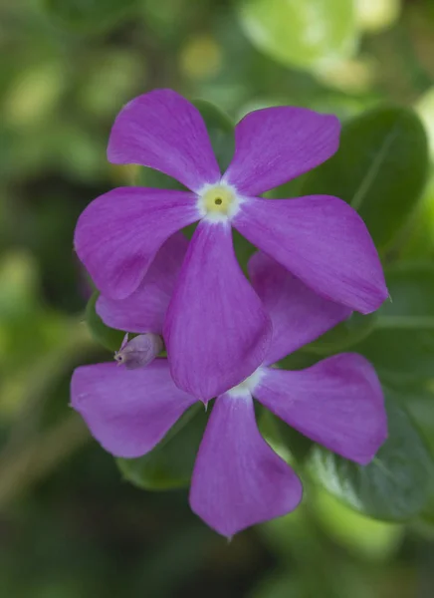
Figure out whether the flower petal at column 214, row 318 or the green leaf at column 377, row 168 is nearer the camera.
flower petal
will need to grip the flower petal at column 214, row 318, how wide is it
Use cm.
1.3
Estimate the flower cluster at column 227, row 305's real width, not how big it looks in the image. Use cm.
3.8
Actual length of the flower cluster at column 227, row 305, please. Use cm.
5.7
Please tell me how long the flower petal at column 214, row 318 is. Use cm.
2.2
